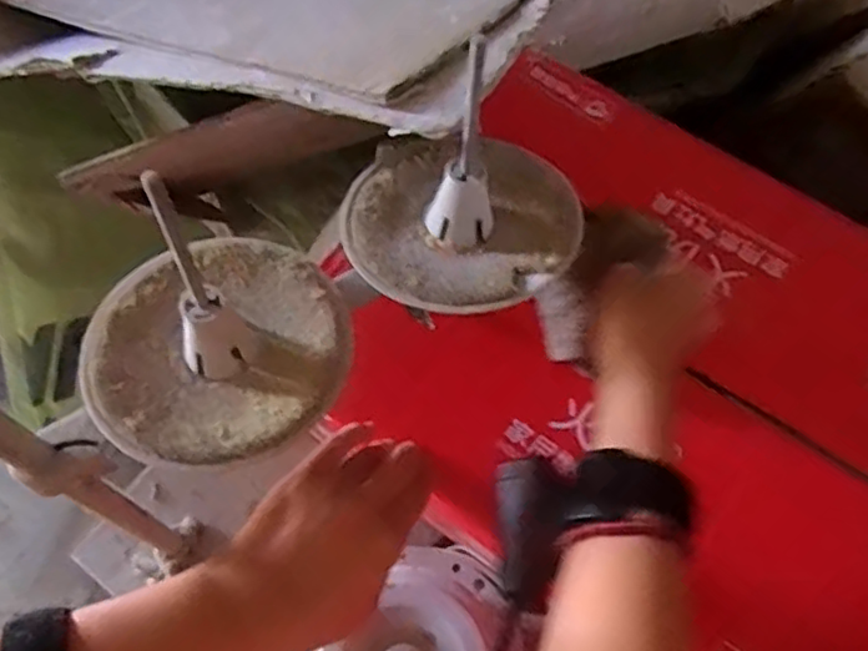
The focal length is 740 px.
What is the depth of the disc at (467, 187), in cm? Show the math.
Opposite edges: (477, 35), (477, 314)
True size ≈ 13.1 cm
Size in pixels = 314 - 35 = 279 px
Depth = focal length × true size / size in pixels = 740 × 13.1 / 279 = 34.7 cm
